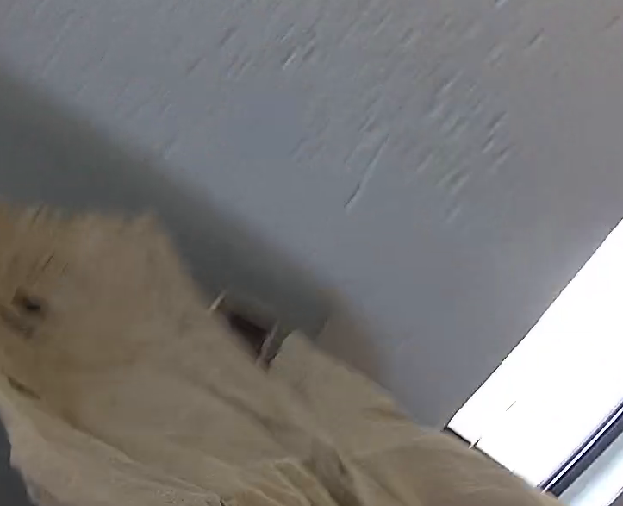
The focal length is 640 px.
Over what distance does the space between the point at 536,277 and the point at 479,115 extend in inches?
11.72

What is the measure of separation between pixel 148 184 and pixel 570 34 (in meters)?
0.687

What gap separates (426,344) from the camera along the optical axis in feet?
3.404

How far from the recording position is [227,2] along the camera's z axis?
0.813 meters

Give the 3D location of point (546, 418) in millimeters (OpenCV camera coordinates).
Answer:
(524, 340, 1311)

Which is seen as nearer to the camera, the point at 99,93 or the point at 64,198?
the point at 64,198

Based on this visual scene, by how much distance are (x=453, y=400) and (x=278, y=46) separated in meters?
0.655

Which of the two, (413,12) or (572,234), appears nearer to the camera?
(413,12)

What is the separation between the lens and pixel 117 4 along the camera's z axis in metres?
0.782

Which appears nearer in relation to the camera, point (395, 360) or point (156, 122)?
point (156, 122)

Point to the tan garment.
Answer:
(164, 409)

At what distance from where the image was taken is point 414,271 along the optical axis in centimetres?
99.0

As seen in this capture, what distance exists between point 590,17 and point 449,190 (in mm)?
386

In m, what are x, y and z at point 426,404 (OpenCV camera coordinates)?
(0.203, 0.256, 1.078)

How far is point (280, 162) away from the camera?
89.5 cm

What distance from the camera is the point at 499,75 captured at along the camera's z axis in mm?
923

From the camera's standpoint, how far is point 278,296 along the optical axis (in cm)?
82.1

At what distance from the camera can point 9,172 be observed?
0.687 meters
